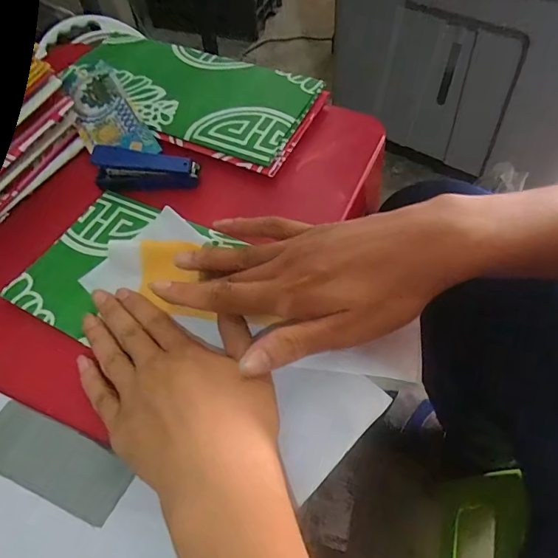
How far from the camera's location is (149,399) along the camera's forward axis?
24.0 centimetres

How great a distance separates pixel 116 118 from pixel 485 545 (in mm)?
751

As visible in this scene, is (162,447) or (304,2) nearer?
(162,447)

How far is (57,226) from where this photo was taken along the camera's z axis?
408 mm

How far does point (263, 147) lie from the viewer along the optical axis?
385 mm

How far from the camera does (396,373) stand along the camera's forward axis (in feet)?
0.901

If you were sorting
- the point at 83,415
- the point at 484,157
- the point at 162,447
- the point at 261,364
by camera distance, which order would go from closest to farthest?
1. the point at 162,447
2. the point at 261,364
3. the point at 83,415
4. the point at 484,157

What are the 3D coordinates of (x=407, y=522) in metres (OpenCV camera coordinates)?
(0.199, 0.378, 0.658)

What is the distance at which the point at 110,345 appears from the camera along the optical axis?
29.9 cm

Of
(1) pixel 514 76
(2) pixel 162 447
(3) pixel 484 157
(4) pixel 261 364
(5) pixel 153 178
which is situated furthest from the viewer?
(3) pixel 484 157

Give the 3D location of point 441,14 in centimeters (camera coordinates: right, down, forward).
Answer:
(28.9, -47.2, 75.8)

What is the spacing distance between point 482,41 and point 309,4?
0.977 m

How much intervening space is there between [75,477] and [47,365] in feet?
0.295

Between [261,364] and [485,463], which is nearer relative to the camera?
[261,364]

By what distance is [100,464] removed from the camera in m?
0.258

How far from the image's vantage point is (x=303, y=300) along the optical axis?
0.258 m

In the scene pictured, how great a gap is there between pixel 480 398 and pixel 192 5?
56.43 inches

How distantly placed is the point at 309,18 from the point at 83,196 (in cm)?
148.5

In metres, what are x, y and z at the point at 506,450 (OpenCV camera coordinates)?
(0.340, 0.256, 0.634)

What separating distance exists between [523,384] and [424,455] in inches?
7.28

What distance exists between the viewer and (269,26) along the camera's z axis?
1.488 metres

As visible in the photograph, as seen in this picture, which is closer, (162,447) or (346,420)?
(162,447)

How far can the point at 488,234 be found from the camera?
24.6 cm
